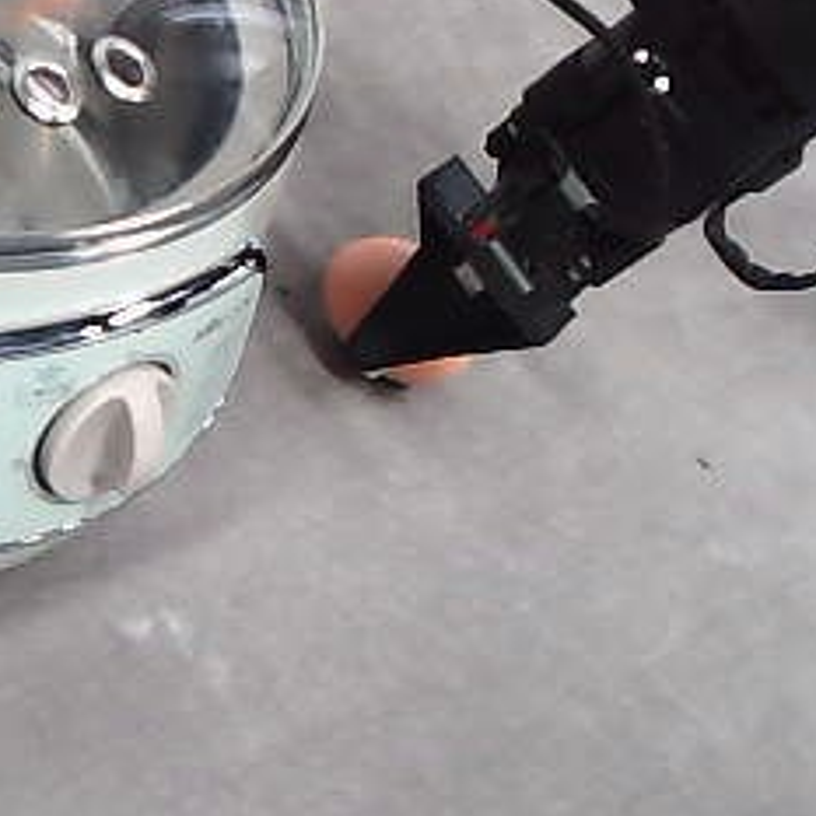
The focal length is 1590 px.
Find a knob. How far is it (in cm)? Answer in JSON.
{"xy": [106, 446], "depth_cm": 36.6}
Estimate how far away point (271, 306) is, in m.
0.555
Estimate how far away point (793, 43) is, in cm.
40.3
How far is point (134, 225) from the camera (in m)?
0.340
